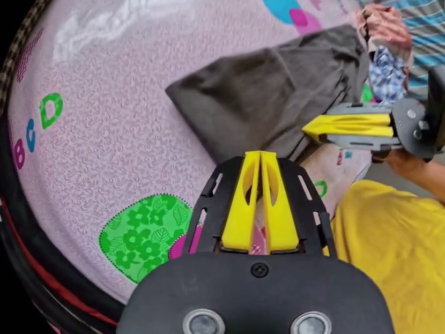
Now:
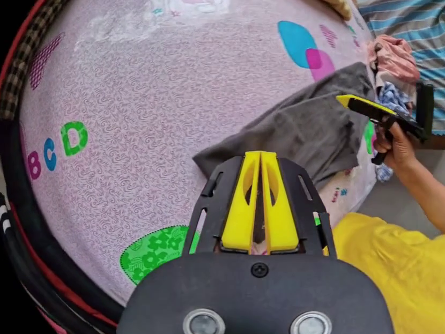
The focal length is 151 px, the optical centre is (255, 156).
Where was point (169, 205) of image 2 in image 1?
[146, 170]
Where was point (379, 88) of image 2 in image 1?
[373, 53]
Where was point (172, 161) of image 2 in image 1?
[147, 117]
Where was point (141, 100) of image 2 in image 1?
[115, 61]
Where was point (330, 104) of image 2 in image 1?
[321, 57]
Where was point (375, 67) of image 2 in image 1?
[365, 34]
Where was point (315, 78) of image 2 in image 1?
[301, 33]
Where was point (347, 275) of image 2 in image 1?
on the gripper
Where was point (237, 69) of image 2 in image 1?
[214, 23]
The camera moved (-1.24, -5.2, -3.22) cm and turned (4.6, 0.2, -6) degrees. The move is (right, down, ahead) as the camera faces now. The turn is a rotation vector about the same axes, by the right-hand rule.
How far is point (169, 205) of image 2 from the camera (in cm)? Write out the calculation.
In image 1: (146, 170)
Lens distortion: too large to triangulate
Estimated depth ~ 17.9 cm
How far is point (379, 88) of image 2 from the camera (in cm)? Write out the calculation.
In image 1: (373, 53)
Lens distortion: too large to triangulate
Estimated depth ~ 58.6 cm
